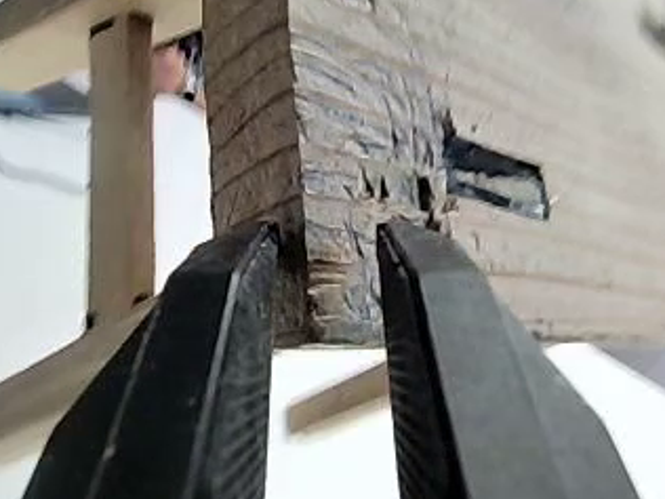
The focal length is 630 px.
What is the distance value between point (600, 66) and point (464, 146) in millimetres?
110

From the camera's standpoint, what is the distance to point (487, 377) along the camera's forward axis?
64mm

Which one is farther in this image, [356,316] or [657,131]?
[657,131]

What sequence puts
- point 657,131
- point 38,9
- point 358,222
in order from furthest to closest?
point 657,131 > point 38,9 > point 358,222

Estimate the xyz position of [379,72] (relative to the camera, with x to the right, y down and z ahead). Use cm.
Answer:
(1.0, -3.6, 12.7)

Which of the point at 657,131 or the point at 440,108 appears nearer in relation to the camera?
the point at 440,108

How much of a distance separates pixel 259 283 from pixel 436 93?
7.6cm

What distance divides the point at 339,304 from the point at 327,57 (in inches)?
1.79

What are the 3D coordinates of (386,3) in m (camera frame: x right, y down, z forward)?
(0.012, -0.053, 0.133)

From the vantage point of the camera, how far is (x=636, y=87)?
24.8cm

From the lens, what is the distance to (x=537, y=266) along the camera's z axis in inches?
6.28

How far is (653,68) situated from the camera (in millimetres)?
267

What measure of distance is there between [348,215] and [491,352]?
0.05 metres

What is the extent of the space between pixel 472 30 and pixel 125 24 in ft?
0.31

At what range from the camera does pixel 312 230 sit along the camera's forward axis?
103 mm

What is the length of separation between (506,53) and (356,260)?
0.306ft

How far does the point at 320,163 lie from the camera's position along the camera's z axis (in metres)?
0.11

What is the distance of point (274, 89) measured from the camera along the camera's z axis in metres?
0.11

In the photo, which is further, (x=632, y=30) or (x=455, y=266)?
(x=632, y=30)

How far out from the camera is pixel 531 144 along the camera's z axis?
0.17 meters

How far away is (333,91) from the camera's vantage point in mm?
115

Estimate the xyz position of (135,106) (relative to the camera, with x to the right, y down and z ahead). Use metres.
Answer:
(-0.056, -0.040, 0.175)

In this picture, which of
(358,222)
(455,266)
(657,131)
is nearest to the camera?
(455,266)
